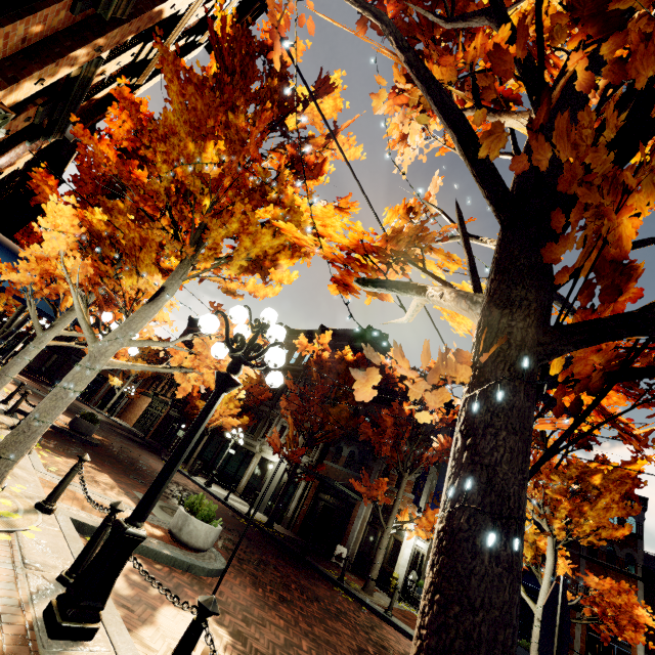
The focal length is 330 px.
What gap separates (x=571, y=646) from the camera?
70.9 ft

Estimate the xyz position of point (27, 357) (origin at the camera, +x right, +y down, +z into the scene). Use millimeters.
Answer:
(-7911, 795, 8625)

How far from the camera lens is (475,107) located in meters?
2.35

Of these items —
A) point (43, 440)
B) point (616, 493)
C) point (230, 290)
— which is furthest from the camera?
point (43, 440)

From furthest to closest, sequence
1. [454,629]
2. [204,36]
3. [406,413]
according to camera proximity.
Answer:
[406,413] → [204,36] → [454,629]

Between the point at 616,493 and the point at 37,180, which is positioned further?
the point at 616,493

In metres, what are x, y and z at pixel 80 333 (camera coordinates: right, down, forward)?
(-7.24, 0.16, 9.59)

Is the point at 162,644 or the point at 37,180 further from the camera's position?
the point at 37,180

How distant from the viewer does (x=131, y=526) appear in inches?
127

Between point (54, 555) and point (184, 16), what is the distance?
1034 cm

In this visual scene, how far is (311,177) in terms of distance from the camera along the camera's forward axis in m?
7.49

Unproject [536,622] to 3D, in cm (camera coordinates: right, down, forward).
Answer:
(601, 847, 940)

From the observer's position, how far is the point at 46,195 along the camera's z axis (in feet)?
28.5

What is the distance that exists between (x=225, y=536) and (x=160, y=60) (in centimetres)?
1184

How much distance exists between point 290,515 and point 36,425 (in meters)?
17.8

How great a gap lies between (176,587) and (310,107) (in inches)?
399

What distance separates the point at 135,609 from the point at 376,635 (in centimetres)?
713

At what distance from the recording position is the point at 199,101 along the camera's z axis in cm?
528

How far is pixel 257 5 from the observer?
10.5 m

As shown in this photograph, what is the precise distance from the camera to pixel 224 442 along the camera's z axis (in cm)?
2702

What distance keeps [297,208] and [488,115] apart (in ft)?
16.7

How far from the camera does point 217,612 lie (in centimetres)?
257

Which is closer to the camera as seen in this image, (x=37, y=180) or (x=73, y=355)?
(x=37, y=180)
